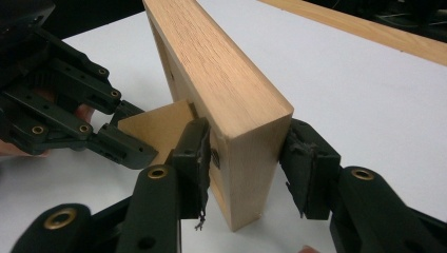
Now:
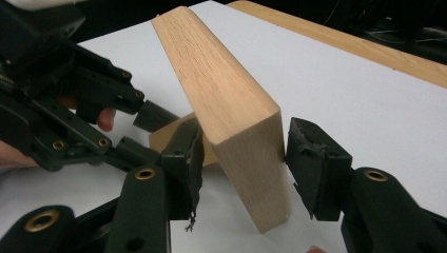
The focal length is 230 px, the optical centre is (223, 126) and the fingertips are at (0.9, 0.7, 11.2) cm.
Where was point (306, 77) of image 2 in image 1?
[309, 61]
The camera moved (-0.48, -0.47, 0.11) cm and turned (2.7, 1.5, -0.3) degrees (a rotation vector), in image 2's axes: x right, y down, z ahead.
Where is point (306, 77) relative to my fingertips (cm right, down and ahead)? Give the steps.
Same point in image 1: (309, 61)
Lens distortion: small
With the camera's turn undone = (309, 61) rotated by (-2.7, -1.5, 0.3) degrees = (302, 74)
Shift in x = 302 - 306 = -4 px, too small to triangulate
Depth by eye ≈ 29.8 cm
Right of the camera = (x - centre x) * depth / focal length = (306 - 223) * 29.8 / 230 = 10.8 cm
Down from the camera = (y - centre y) * depth / focal length = (77 - 126) * 29.8 / 230 = -6.3 cm
From the fingertips = (right, down, depth) - fingertips = (10.8, -6.3, 29.8) - (0.9, 0.7, 11.2) = (9.9, -7.0, 18.6) cm
If I closed now, would that point be between the fingertips? no
